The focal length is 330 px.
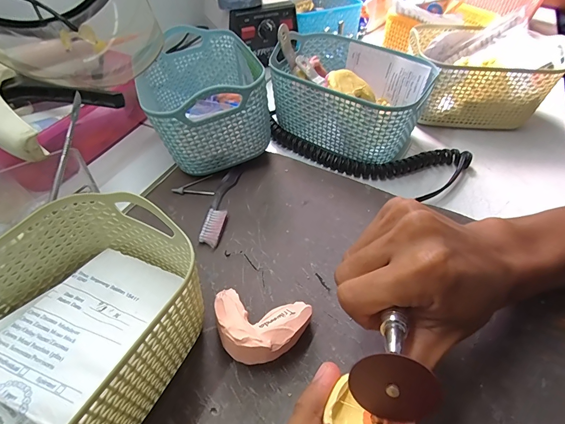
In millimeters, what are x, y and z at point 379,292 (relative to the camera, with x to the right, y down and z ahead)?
(48, 40, 164)

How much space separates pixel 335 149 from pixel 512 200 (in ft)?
0.629

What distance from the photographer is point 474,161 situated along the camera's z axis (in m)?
0.375

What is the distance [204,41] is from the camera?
403 millimetres

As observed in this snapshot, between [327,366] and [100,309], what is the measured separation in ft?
0.493

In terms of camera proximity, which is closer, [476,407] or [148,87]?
[476,407]

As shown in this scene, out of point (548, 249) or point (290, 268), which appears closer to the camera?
point (548, 249)

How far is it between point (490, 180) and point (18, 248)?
423 millimetres

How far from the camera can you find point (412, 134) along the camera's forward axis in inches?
16.36

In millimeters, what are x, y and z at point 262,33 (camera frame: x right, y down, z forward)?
(-28, -255, 478)

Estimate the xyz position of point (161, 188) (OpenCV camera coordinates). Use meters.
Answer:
(-0.124, -0.024, 0.346)

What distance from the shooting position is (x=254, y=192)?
13.47 inches

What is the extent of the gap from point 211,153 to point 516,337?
296 mm

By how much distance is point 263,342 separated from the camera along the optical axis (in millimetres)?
210

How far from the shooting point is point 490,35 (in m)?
0.427

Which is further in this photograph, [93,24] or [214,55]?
[214,55]

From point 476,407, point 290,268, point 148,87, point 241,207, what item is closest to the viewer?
point 476,407

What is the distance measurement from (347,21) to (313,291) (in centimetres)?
48.1

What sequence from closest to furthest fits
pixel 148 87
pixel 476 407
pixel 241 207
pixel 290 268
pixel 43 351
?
pixel 43 351 → pixel 476 407 → pixel 290 268 → pixel 241 207 → pixel 148 87

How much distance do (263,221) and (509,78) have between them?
310mm

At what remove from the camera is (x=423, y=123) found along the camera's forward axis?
1.371 feet

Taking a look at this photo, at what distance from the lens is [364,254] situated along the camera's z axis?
185mm

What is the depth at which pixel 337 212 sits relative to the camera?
0.322 m
